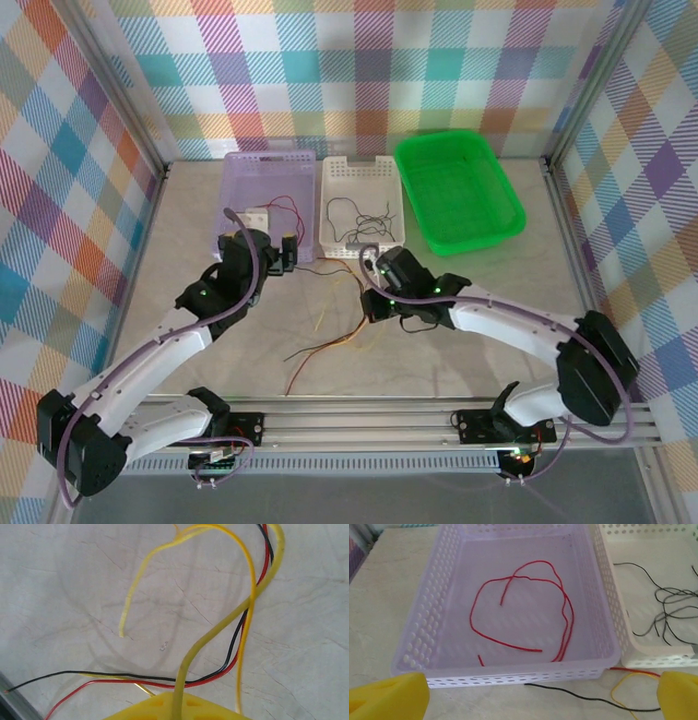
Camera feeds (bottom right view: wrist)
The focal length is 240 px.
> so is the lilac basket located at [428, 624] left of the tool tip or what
yes
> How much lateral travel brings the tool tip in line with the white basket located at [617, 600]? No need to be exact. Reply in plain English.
0.10 metres right to line up with the white basket located at [617, 600].
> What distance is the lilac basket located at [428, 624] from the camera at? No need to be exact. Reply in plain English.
0.34 metres, roughly.
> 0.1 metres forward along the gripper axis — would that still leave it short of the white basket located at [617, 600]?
yes
